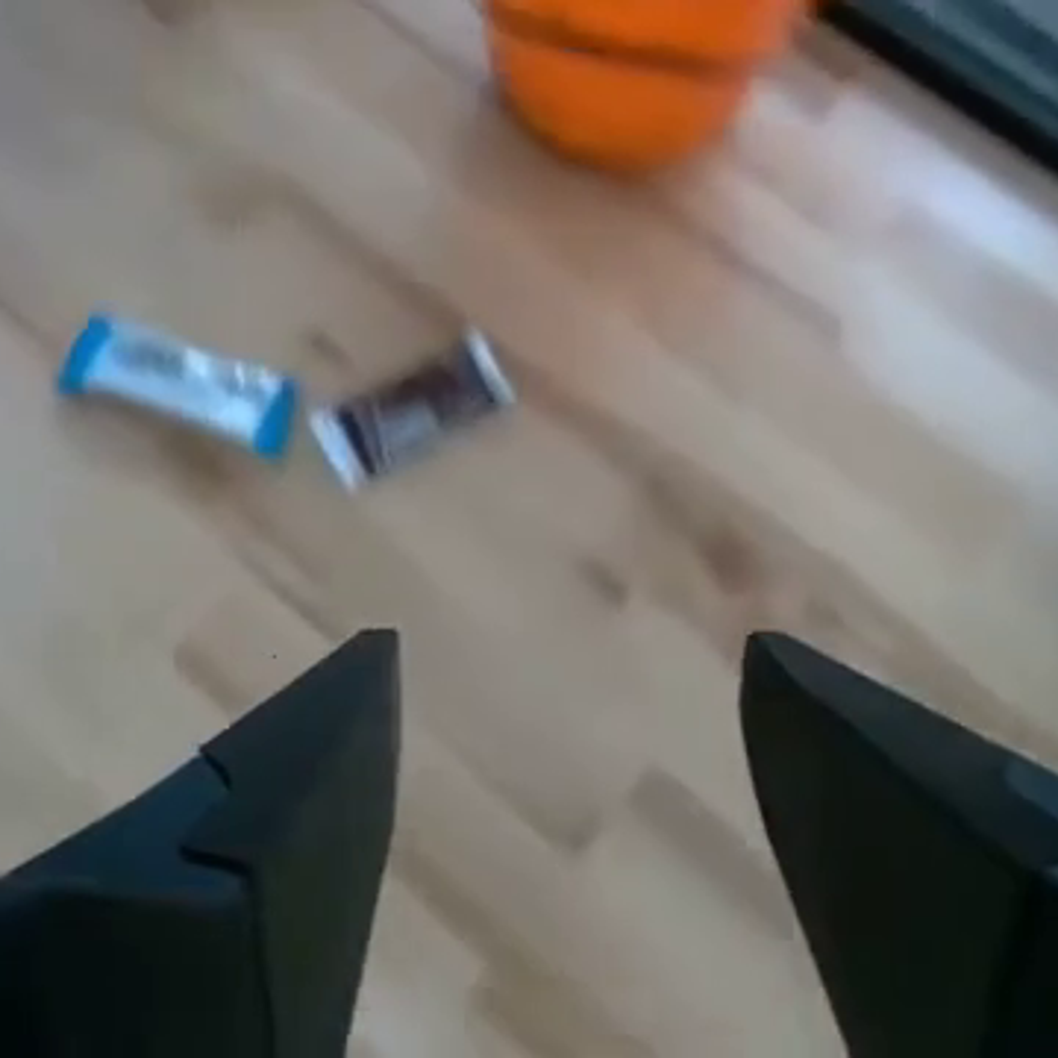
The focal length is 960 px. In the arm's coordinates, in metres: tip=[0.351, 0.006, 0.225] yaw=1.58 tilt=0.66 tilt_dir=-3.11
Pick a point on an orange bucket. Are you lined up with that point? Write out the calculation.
Orange bucket: at (624, 72)
Spot straight below the gripper: (550, 775)
Gap right in the image ≈ 0.027 m
Gap up in the image ≈ 0.235 m
Image right, in the arm's axes = (cos(yaw), sin(yaw)) = (cos(1.58), sin(1.58)) = (-0.009, 1.000)
Image up, in the arm's axes = (-sin(yaw), cos(yaw)) = (-1.000, -0.009)
Move = gap right * image right + gap up * image up = 0.027 * (-0.009, 1.000) + 0.235 * (-1.000, -0.009) = (-0.235, 0.025) m
Goal = tip + move = (0.351, 0.006) + (-0.235, 0.025) = (0.116, 0.031) m
Length of the move = sqrt((-0.235)^2 + 0.025^2) = 0.236 m
Lined up (within 0.02 m)? 0.236 >= 0.02, so no
